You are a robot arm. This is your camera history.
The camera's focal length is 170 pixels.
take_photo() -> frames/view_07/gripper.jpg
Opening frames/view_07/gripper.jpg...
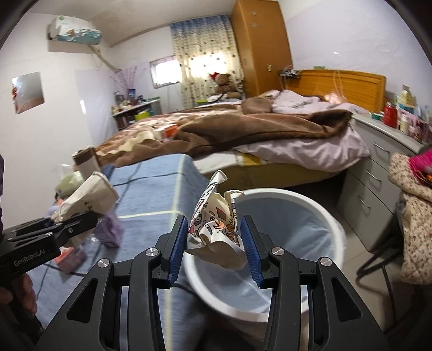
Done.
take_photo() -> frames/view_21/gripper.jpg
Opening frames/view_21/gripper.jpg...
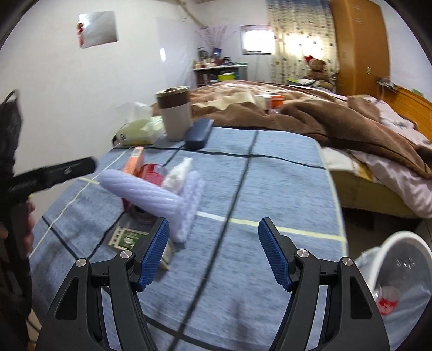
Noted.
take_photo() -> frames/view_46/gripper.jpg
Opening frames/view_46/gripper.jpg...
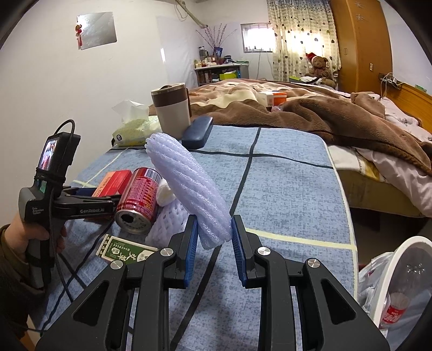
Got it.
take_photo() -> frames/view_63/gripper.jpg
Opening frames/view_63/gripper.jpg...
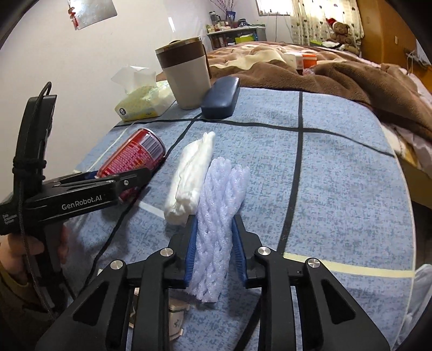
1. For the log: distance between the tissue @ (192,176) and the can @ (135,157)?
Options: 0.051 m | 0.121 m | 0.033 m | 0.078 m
0.078 m
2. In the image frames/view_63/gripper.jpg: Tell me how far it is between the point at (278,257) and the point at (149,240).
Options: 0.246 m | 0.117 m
0.117 m
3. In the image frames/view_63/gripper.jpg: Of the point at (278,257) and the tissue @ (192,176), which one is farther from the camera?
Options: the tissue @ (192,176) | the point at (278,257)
the tissue @ (192,176)
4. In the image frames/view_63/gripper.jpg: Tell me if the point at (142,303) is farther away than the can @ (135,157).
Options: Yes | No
No
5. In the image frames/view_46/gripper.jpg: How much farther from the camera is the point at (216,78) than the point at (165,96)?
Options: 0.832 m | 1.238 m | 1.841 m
1.841 m
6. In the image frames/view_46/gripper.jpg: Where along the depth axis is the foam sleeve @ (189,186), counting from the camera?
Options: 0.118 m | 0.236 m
0.118 m
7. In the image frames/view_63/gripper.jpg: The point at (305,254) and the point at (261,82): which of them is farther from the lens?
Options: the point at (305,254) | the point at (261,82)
the point at (261,82)
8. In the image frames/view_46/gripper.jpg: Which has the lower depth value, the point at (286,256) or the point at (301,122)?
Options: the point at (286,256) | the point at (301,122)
the point at (286,256)
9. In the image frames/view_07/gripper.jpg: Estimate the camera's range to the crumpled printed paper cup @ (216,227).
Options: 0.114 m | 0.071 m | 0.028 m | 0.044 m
0.114 m
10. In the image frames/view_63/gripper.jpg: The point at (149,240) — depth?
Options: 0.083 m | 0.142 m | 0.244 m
0.142 m
